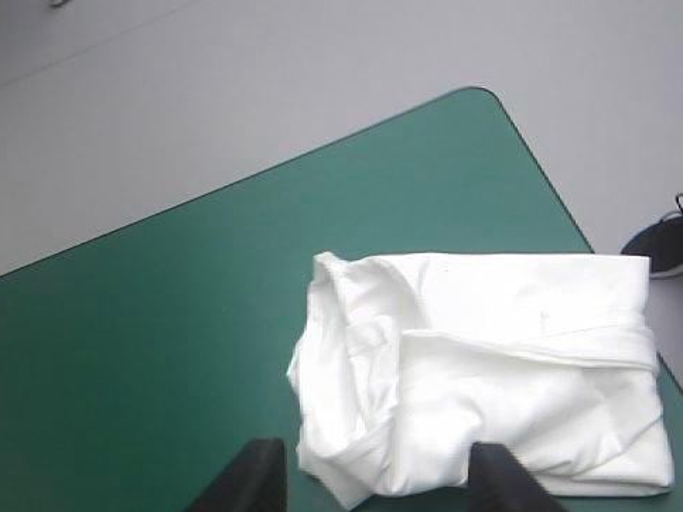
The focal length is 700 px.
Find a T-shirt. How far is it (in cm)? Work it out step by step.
Location: (484, 376)
Endpoints: (292, 383), (658, 366)
Apparent size = sqrt((658 - 292)**2 + (383 - 366)**2) = 366 px
Actual size ~ 26.0 cm
Distance from the camera = focal length * actual size / apparent size = 700 * 26.0 / 366 = 49.7 cm
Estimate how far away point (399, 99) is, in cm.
164.2
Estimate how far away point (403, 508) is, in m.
0.49
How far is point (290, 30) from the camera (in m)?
1.87
